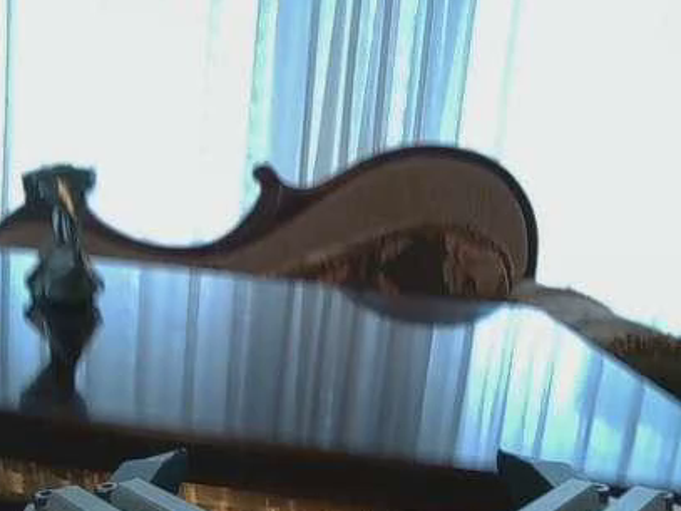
Prompt: Tell me how far into the scene the spot at pixel x=323, y=66 sits, measured from the camera. I need it in metres. Number only.
Response: 2.46

Prompt: Tell me how far into the scene the spot at pixel x=184, y=133 sits, measured from the camera. I need it in metres. Number only.
Response: 2.47

Prompt: Tell me how far into the scene the spot at pixel x=59, y=89 sits, measured from the camera. I need it in metres. Number only.
Response: 2.46

Prompt: Tell me how far into the scene the spot at pixel x=437, y=57 sits, measured from the camera. I need it in metres. Number only.
Response: 2.48

Prompt: Tell me how far into the scene the spot at pixel x=17, y=0 sits, measured from the camera. I need it in metres. Number only.
Response: 2.44

Prompt: Tell me how far into the scene the spot at pixel x=133, y=141 sits, measured from the camera. I need it in metres. Number only.
Response: 2.47

Prompt: Give me the range from the camera to the spot at pixel x=481, y=89. I need it in metres. Number only.
Response: 2.47

Prompt: Could you work out the distance between the spot at pixel x=59, y=89 and the spot at pixel x=481, y=89? I need it in metres. Number only.
Response: 1.57

